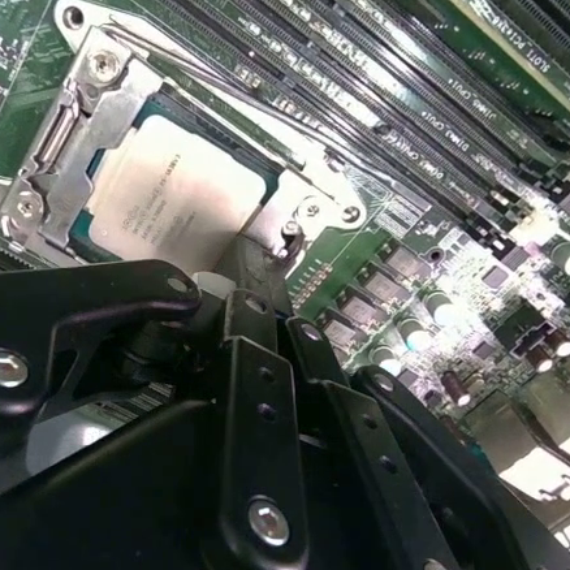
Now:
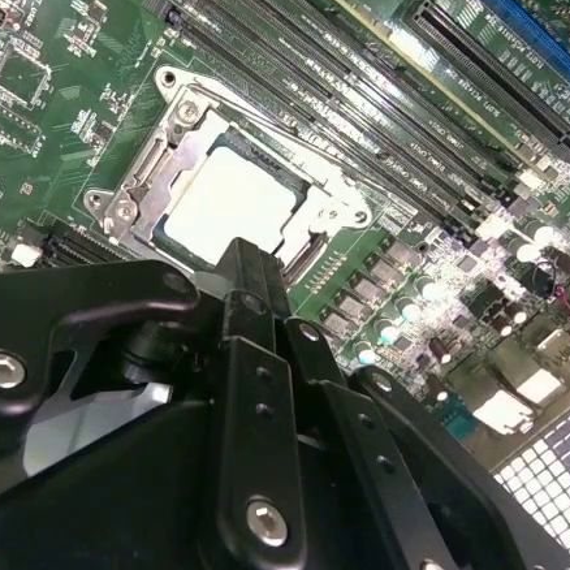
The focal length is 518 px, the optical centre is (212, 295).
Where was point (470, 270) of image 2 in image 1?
[499, 284]
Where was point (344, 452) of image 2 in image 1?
on the gripper
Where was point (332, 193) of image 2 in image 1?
[313, 180]
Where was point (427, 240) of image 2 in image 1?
[442, 245]
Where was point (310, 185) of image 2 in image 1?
[282, 169]
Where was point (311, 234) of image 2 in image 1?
[285, 237]
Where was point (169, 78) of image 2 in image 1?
[77, 17]
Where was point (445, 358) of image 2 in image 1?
[463, 399]
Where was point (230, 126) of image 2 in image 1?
[166, 86]
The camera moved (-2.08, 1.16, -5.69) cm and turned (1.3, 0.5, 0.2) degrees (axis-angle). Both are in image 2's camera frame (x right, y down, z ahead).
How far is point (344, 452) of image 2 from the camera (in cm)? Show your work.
In image 1: it moves with the camera, so can't triangulate
Depth by eye ≈ 8.8 cm
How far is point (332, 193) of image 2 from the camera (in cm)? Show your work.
In image 1: (313, 180)
Lens distortion: small
With the camera's turn undone = (313, 180) rotated by (-1.3, -0.5, -0.2) degrees = (307, 192)
Disparity in x = 307 - 332 = -25 px
Pixels from centre = 307 - 212 = 95 px
Depth = (focal length · move right - pixels from centre · move ahead) / disparity = (518 · (-2.08) - 95 · (-5.69)) / (-25) = (-1077.44 - (-540.55)) / (-25) = -536.89 / (-25) = 21.5 cm
